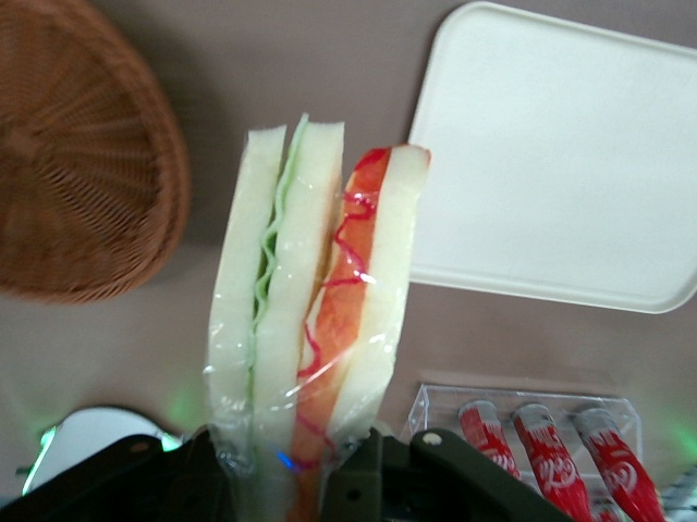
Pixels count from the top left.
[request] In the actual world, the spot at column 596, row 152 is how far from the bare cream tray at column 565, row 151?
[reply] 30mm
[request] Estimate how far from the lens the basket at column 77, row 163 is.
[reply] 372mm
[request] How far off is the spot at column 370, row 422 from whoever took this picture?
[reply] 115mm
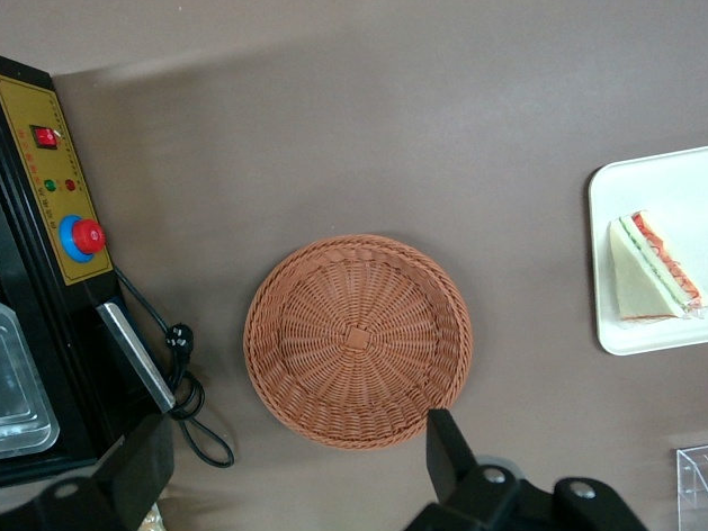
[request] In the actual world, the sandwich at column 652, row 270 is how far from the spot at column 568, row 155?
[reply] 175mm
[request] Estimate how far from the lens the spot at column 306, row 287 is.
[reply] 585mm
[request] How far off is the cream tray at column 670, row 195 from whoever took this picture?
[reply] 564mm
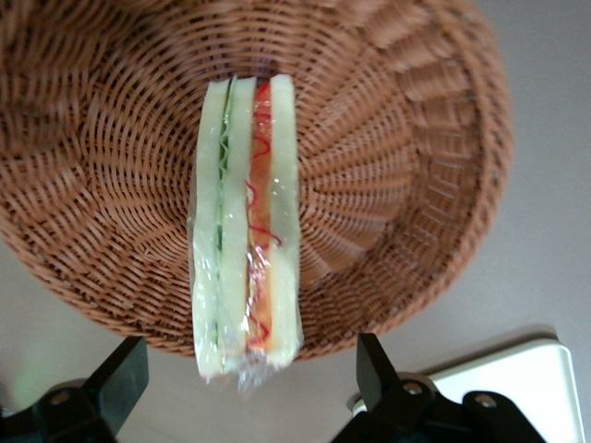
[request] In the actual world, the sandwich at column 245, row 231 is how far from the spot at column 129, row 369?
[reply] 77mm
[request] Estimate how far from the lens the sandwich at column 245, row 231 is.
[reply] 176mm
[request] How far off is the spot at column 403, row 58 from whoever took this picture?
[reply] 190mm
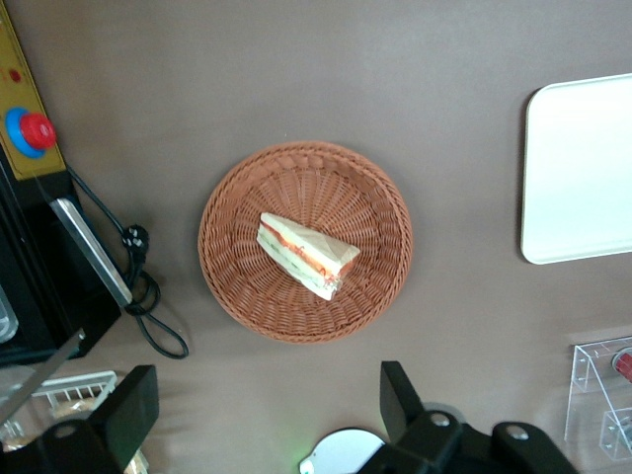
[request] In the actual world, the sandwich at column 306, row 255 is how far from the spot at column 582, row 389?
[reply] 594mm
[request] Estimate how far from the lens the spot at column 239, row 138 is.
[reply] 526mm
[request] How far off is the sandwich at column 306, row 255 from whoever took this picture?
[reply] 483mm
